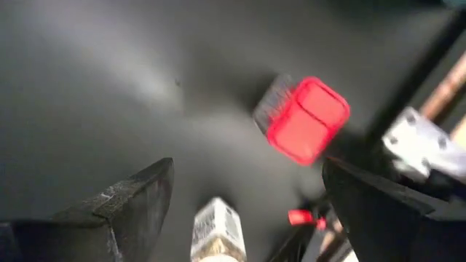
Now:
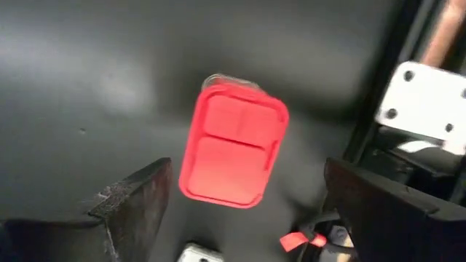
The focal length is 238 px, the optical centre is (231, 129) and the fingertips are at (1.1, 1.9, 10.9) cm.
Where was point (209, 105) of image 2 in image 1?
[309, 90]
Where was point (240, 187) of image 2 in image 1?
[308, 147]
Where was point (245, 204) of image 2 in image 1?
[303, 160]
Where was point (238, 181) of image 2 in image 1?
[306, 142]
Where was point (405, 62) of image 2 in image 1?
[412, 109]
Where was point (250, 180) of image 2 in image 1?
[314, 144]
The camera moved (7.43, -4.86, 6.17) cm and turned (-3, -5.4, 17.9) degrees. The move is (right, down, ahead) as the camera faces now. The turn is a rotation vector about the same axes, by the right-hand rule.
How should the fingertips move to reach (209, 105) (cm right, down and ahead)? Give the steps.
Same point in image 1: (309, 90)
Lens distortion: small
Corrected for the turn = (309, 90) rotated by (3, 5.4, -17.9) degrees = (317, 49)
Parallax in x = 317 - 209 = 108 px
Pixels from centre = 317 - 231 = 86 px
Depth = (focal length × move right - pixels from centre × move ahead) / parallax = (238 × 7.43 - 86 × 6.17) / 108 = (1768.34 - 530.62) / 108 = 1237.72 / 108 = 11.5 cm
Right of the camera = (x - centre x) × depth / focal length = (209 - 231) × 11.5 / 238 = -1.1 cm
Down from the camera = (y - centre y) × depth / focal length = (105 - 129) × 11.5 / 238 = -1.2 cm
Offset = (right, down, depth) - fingertips = (-1.1, -1.2, 11.5) - (1.1, 1.9, 10.9) = (-2.2, -3.1, 0.6) cm
Between the fingers? no
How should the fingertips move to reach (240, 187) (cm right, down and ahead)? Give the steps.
Same point in image 1: (308, 147)
Lens distortion: small
Corrected for the turn = (308, 147) rotated by (3, 5.4, -17.9) degrees = (333, 106)
Parallax in x = 333 - 240 = 93 px
Pixels from centre = 333 - 231 = 102 px
Depth = (focal length × move right - pixels from centre × move ahead) / parallax = (238 × 7.43 - 102 × 6.17) / 93 = (1768.34 - 629.34) / 93 = 1139 / 93 = 12.2 cm
Right of the camera = (x - centre x) × depth / focal length = (240 - 231) × 12.2 / 238 = 0.5 cm
Down from the camera = (y - centre y) × depth / focal length = (187 - 129) × 12.2 / 238 = 3.0 cm
Offset = (right, down, depth) - fingertips = (0.5, 3.0, 12.2) - (1.1, 1.9, 10.9) = (-0.6, 1.1, 1.3) cm
Between the fingers? maybe
